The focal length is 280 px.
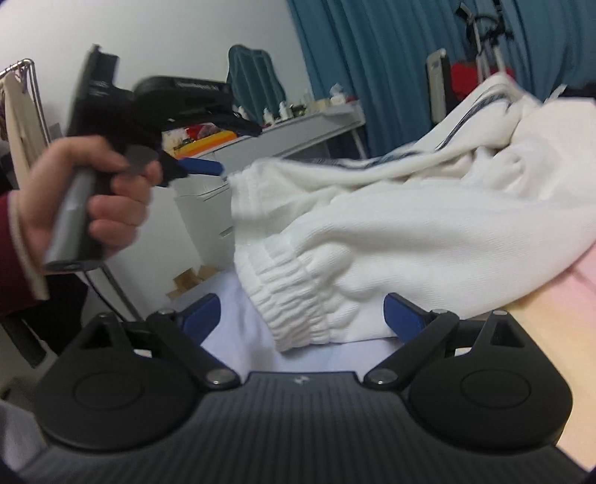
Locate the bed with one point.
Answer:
(551, 305)

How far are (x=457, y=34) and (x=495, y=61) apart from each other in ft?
1.181

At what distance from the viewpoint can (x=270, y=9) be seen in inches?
64.77

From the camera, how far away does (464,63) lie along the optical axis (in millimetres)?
1108

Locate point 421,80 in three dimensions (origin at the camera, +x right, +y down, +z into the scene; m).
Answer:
(0.744, -0.958, 1.441)

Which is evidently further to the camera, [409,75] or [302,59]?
[302,59]

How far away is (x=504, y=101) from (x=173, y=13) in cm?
186.0

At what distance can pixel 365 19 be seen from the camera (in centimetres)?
146.2

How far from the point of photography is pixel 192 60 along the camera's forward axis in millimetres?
1381

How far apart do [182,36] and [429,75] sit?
1.472 m

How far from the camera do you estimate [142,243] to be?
1.325 metres

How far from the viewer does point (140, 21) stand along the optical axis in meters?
1.079

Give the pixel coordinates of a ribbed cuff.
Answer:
(294, 293)

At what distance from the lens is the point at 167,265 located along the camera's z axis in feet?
4.737

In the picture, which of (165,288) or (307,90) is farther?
(307,90)

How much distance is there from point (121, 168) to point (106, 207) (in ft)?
0.110

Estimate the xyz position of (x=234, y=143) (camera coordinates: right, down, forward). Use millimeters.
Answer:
(-313, -408, 1201)

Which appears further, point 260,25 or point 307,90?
point 307,90

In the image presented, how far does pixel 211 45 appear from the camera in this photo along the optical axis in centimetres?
143.4
